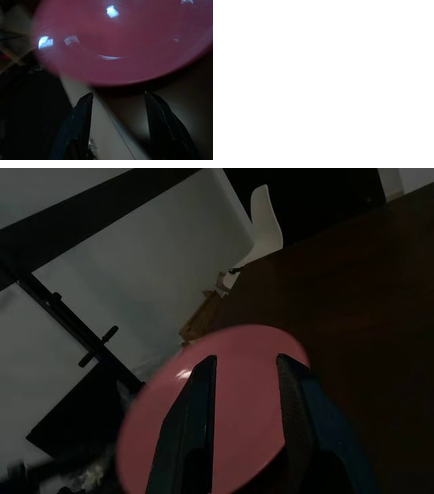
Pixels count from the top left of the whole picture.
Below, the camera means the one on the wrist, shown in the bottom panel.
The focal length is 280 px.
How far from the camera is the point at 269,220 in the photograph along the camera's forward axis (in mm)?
1366

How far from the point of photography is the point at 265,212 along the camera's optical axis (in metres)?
1.364

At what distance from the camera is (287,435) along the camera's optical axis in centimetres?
8.4

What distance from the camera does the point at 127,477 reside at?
0.751 ft

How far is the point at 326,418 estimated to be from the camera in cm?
7.1

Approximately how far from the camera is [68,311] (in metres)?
1.211

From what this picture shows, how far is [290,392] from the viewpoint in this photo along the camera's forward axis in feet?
0.282

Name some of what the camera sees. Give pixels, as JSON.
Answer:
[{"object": "plate", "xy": [152, 429]}]

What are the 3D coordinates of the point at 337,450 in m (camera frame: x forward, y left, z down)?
(0.065, -0.028, 0.029)

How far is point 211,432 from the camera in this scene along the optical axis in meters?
0.073

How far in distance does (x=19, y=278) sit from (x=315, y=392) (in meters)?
1.350

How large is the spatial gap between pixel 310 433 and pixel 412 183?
146.4 cm

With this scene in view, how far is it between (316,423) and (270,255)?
529 mm

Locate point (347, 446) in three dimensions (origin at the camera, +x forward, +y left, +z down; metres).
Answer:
(0.066, -0.031, 0.028)
